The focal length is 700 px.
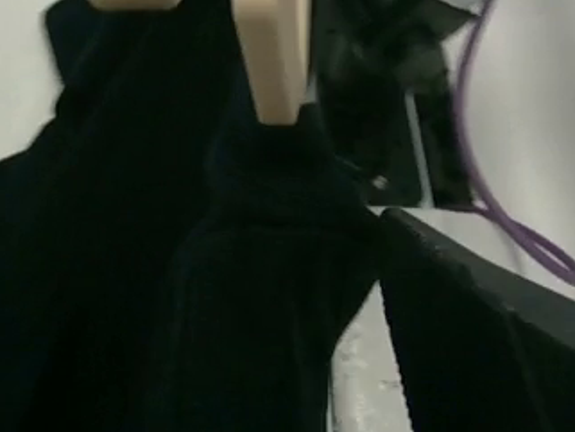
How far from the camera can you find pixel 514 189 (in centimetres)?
55.0

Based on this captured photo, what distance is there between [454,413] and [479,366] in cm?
1.3

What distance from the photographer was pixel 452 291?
0.12 metres

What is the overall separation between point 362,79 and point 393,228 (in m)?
0.37

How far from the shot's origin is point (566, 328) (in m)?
0.09

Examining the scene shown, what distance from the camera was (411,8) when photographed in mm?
418

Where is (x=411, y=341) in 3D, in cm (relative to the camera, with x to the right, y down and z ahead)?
(2.3, 2.3, 13.7)

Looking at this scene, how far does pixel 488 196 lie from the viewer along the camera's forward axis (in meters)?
0.54

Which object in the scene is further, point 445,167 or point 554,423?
point 445,167

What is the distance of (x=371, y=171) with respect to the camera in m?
0.53

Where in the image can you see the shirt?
(122,334)

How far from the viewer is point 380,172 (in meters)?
0.53

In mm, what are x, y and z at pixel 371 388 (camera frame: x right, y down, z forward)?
(52, 108, 465)

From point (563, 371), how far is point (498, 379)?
0.053 feet

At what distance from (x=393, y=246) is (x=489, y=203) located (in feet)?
1.35

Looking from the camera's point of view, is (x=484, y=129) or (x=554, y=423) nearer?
(x=554, y=423)

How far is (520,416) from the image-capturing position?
0.10m
